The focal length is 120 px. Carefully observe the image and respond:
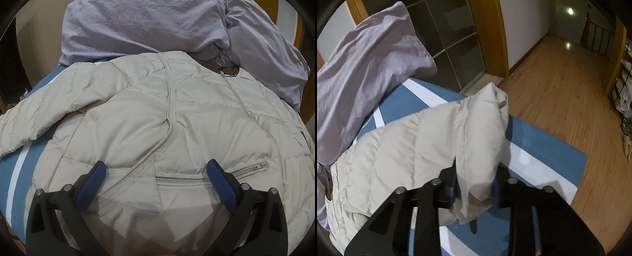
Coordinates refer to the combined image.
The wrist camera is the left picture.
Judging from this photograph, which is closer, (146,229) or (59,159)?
(146,229)

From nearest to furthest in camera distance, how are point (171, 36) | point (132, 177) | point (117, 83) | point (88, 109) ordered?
point (132, 177)
point (88, 109)
point (117, 83)
point (171, 36)

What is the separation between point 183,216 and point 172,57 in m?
0.316

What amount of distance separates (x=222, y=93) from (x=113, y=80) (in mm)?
193

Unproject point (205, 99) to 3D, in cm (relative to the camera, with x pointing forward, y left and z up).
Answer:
(17.2, -7.4, 4.5)

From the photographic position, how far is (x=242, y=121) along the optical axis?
12.4 cm

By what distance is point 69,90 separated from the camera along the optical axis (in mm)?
135

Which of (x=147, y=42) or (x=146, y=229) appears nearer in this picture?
(x=146, y=229)

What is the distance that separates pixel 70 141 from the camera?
108mm

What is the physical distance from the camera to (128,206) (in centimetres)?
7.2

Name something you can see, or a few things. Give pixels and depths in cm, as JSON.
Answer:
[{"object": "pale beige quilted jacket", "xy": [177, 122], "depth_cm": 13.5}, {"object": "pocket zip", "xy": [191, 180], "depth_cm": 8.4}]

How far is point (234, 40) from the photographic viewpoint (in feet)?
0.828

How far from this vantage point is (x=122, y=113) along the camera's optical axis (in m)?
0.132

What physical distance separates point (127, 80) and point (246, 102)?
235 millimetres

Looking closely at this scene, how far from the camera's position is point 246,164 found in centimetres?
8.4

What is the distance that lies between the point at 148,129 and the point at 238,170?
9.4cm

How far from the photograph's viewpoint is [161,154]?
0.336ft

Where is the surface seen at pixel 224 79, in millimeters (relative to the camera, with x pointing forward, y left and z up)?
(253, -171, 125)
